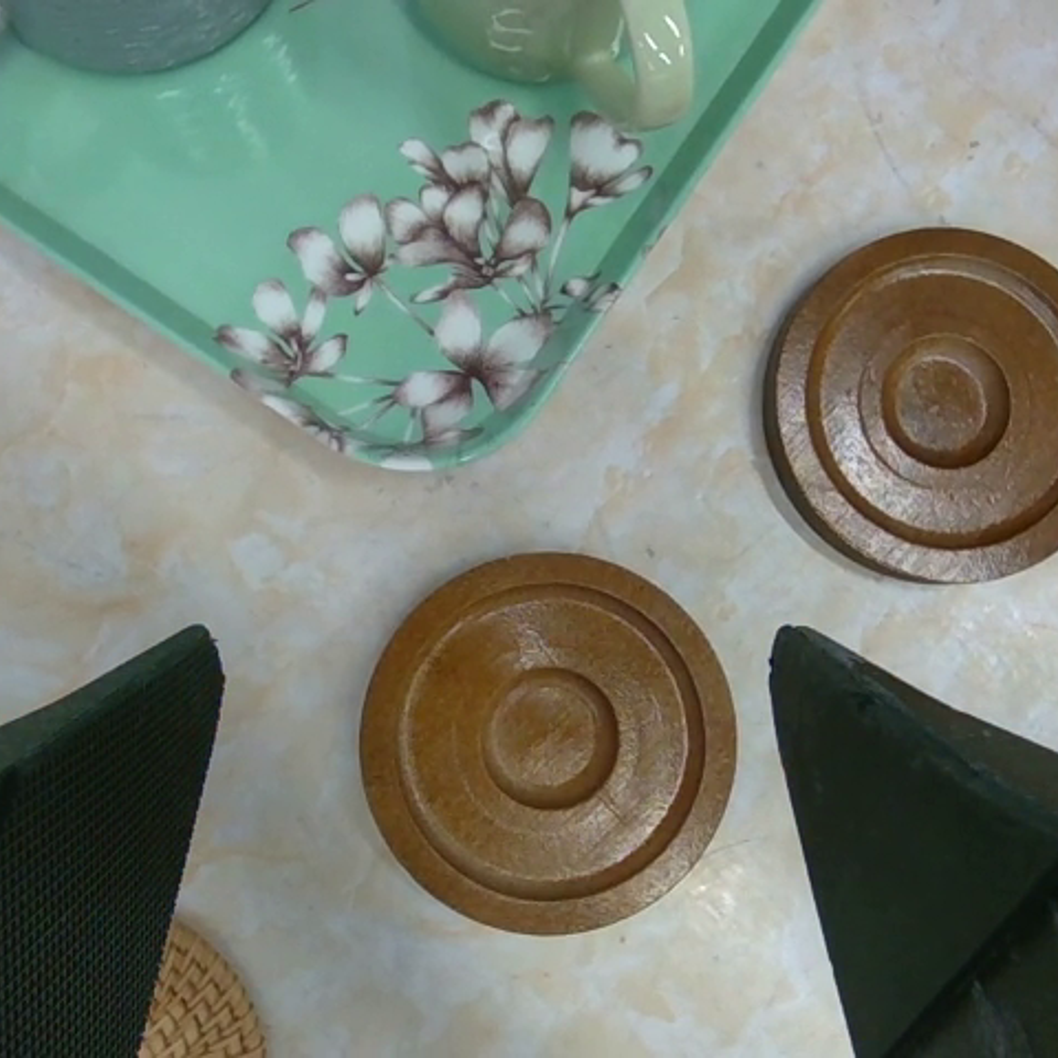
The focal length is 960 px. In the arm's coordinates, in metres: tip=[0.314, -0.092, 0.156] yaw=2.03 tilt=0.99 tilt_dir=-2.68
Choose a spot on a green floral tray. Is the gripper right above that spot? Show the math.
Green floral tray: at (364, 214)
Going straight down, the gripper lands at: (497, 651)
Gap right in the picture ≈ -0.040 m
Gap up in the picture ≈ 0.133 m
Picture right, in the arm's axes = (cos(yaw), sin(yaw)) = (cos(2.03), sin(2.03)) = (-0.443, 0.896)
Picture up, in the arm's axes = (-sin(yaw), cos(yaw)) = (-0.896, -0.443)
Move = gap right * picture right + gap up * picture up = -0.040 * (-0.443, 0.896) + 0.133 * (-0.896, -0.443) = (-0.101, -0.095) m
New position = tip + move = (0.314, -0.092) + (-0.101, -0.095) = (0.213, -0.187) m
Distance to move = sqrt((-0.101)^2 + (-0.095)^2) = 0.139 m
Lined up (within 0.02 m)? 0.139 >= 0.02, so no
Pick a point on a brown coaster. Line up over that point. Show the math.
Brown coaster: at (545, 717)
Going straight down, the gripper lands at: (497, 651)
Gap right in the picture ≈ 0.014 m
Gap up in the picture ≈ -0.019 m
Picture right, in the arm's axes = (cos(yaw), sin(yaw)) = (cos(2.03), sin(2.03)) = (-0.443, 0.896)
Picture up, in the arm's axes = (-sin(yaw), cos(yaw)) = (-0.896, -0.443)
Move = gap right * picture right + gap up * picture up = 0.014 * (-0.443, 0.896) + (-0.019) * (-0.896, -0.443) = (0.011, 0.021) m
New position = tip + move = (0.314, -0.092) + (0.011, 0.021) = (0.325, -0.071) m
Distance to move = sqrt(0.011^2 + 0.021^2) = 0.024 m
Already lined up (within 0.02 m)? 0.024 >= 0.02, so no
